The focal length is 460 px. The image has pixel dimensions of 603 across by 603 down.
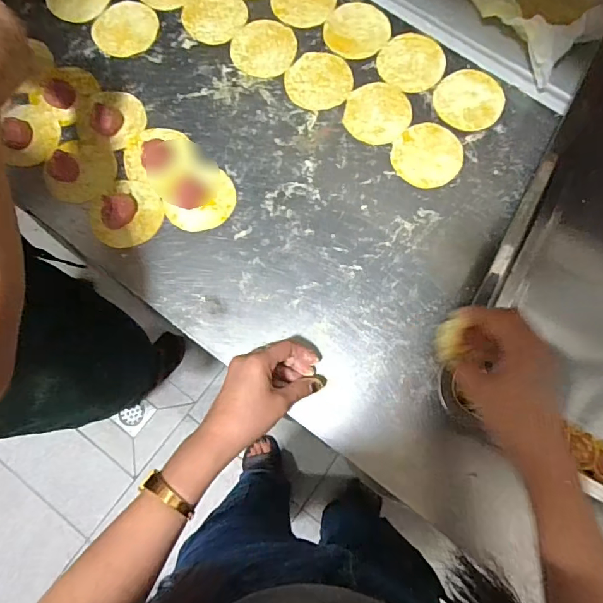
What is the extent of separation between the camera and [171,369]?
129.8cm

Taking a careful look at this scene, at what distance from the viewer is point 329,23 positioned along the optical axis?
1.946 feet

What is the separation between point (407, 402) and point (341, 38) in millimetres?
456

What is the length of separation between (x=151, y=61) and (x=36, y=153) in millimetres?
181

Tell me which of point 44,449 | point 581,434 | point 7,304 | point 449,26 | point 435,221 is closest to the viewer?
point 7,304

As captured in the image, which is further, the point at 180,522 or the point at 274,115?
the point at 274,115

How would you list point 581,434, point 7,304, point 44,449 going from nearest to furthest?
point 7,304 → point 581,434 → point 44,449

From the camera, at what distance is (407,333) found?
0.50 metres

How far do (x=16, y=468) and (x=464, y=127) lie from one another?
4.448 feet

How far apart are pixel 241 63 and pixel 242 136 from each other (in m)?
0.10

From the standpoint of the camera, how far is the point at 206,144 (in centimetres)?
55.2

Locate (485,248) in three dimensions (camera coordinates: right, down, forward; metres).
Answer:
(0.210, -0.061, 0.531)

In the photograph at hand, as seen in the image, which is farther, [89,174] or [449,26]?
[449,26]

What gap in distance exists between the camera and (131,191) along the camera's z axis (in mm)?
535

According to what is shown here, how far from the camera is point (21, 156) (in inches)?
21.24

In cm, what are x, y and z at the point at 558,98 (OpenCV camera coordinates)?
(31.1, -24.6, 56.0)

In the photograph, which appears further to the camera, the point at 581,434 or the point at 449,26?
the point at 449,26

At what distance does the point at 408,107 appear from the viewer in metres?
0.57

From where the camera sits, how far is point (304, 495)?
4.009ft

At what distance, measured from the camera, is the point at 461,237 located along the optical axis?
1.748 feet

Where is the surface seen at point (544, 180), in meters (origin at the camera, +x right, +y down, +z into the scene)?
(0.259, -0.129, 0.493)

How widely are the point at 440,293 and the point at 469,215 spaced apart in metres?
0.10

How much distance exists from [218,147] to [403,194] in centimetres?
22.7
